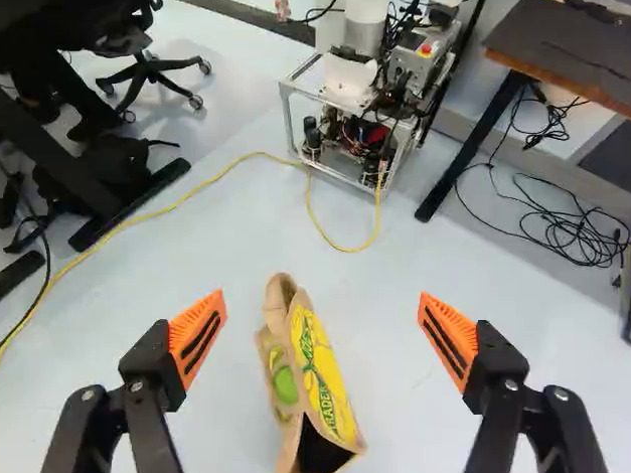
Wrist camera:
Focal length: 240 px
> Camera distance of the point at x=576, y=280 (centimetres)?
90.3 cm
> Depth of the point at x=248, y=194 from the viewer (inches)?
44.9 in
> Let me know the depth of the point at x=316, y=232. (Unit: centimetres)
102.9 cm
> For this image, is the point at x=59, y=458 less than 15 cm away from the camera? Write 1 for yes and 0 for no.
1
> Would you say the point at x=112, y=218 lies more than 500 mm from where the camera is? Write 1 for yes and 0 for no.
1
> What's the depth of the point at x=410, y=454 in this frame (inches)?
25.9 in
